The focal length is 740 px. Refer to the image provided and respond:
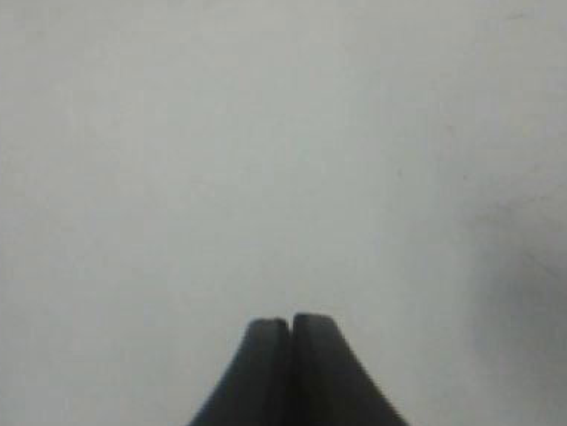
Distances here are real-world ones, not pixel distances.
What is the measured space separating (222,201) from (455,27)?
8.3 cm

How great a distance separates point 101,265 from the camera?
0.785ft

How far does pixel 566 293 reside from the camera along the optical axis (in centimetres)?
17.9

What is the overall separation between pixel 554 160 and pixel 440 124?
0.030 metres

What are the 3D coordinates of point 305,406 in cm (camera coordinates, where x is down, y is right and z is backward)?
(2.4, 0.3, -9.4)

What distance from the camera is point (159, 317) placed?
0.228m

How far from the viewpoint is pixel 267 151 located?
0.713 feet

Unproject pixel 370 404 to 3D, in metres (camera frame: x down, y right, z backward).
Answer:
(0.023, 0.010, -0.090)

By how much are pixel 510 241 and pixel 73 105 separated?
0.492ft

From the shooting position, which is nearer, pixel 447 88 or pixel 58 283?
pixel 447 88

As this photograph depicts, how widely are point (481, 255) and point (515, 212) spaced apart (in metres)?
0.014

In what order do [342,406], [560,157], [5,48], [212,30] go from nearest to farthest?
[342,406]
[560,157]
[212,30]
[5,48]

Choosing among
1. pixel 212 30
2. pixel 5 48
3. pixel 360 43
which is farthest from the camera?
pixel 5 48

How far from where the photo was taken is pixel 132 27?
0.243 m

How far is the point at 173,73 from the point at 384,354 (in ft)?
0.358

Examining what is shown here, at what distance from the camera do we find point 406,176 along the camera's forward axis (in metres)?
0.199

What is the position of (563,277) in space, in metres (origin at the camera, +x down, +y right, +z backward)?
(0.015, 0.067, -0.180)

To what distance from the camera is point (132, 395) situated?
22.9 centimetres

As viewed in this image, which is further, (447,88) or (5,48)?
(5,48)

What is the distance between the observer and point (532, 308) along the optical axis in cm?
18.2

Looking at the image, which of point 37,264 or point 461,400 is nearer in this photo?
point 461,400

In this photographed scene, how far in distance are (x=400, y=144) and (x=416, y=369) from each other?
0.195ft

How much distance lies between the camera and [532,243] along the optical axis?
0.602 ft
